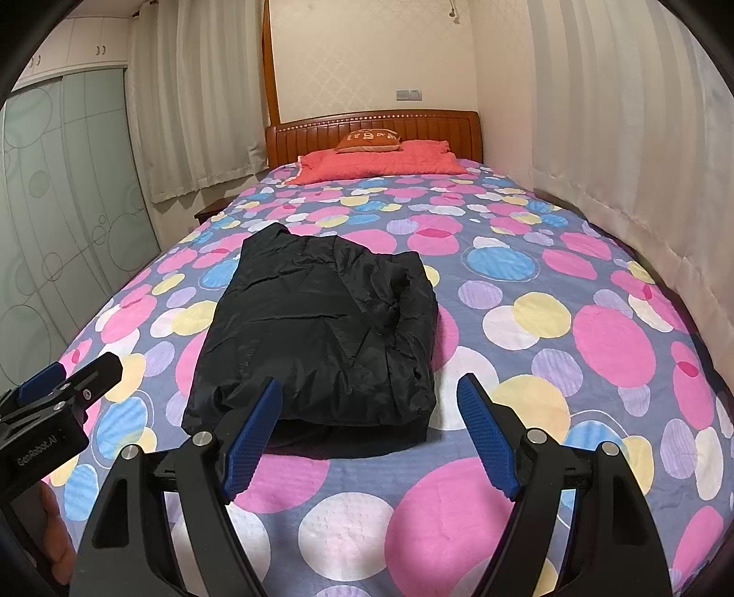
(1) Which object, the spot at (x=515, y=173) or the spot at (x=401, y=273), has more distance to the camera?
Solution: The spot at (x=515, y=173) is deeper.
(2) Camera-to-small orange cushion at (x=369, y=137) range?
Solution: That's 52.2 inches.
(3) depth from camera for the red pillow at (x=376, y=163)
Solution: Roughly 51.8 inches from the viewpoint.
